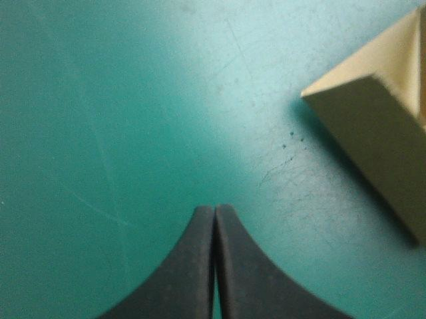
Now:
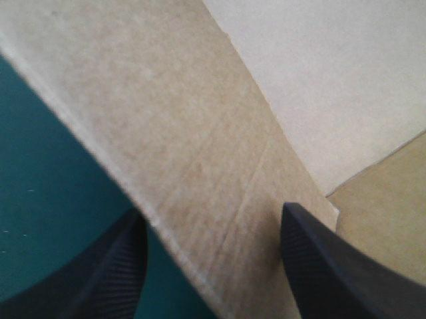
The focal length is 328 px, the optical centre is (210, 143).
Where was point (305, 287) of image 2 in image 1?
on the gripper
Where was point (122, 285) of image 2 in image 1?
on the gripper
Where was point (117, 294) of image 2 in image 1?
on the gripper
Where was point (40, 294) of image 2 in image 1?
on the gripper
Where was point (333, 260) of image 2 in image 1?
on the gripper
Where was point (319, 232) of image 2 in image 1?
on the gripper
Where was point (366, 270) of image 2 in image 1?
on the gripper
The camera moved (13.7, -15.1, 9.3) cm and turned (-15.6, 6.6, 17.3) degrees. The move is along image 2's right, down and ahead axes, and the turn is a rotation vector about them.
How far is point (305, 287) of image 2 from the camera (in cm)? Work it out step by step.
Match in image 1: it moves with the camera, so can't triangulate
Estimated depth ≈ 9.6 cm
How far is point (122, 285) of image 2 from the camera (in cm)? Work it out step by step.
Match in image 1: it moves with the camera, so can't triangulate
Estimated depth ≈ 9.1 cm
